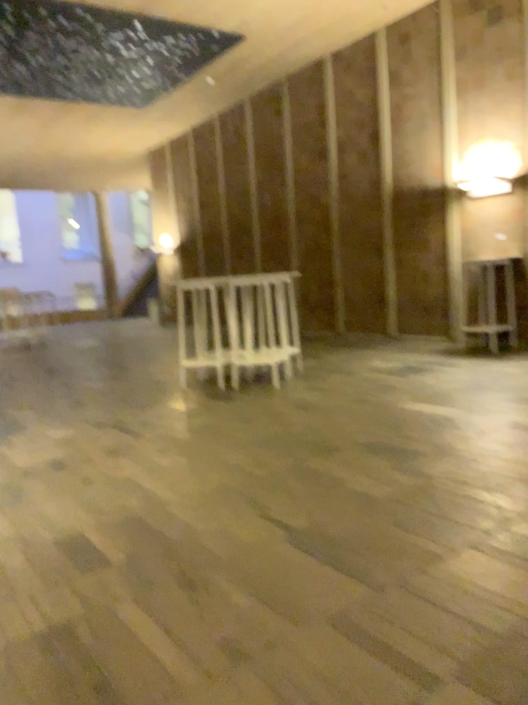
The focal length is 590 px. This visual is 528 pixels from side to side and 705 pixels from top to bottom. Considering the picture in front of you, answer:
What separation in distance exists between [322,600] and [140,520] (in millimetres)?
1105

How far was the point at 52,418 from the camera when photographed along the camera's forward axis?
4934 mm

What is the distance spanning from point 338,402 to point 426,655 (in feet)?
10.5

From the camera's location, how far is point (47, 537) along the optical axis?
2705mm

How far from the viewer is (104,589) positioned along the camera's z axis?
222 cm

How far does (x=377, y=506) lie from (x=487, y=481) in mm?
648

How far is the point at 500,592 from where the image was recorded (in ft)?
6.72

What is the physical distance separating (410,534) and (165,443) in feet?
6.74

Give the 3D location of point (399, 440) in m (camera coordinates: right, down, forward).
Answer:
(0.87, 0.61, 3.80)

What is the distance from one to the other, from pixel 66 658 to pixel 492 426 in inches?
120

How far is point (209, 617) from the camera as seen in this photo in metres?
2.00

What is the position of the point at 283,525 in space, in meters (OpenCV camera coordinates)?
(0.09, 0.82, 2.68)

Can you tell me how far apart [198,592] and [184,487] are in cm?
110

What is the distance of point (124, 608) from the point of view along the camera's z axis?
6.82 ft

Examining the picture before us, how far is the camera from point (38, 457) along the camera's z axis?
392cm

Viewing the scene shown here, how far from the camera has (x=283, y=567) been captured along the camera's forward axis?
7.57ft

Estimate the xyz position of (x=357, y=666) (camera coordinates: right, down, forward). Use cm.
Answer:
(27, 93, 171)

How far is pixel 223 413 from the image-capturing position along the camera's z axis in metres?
4.80
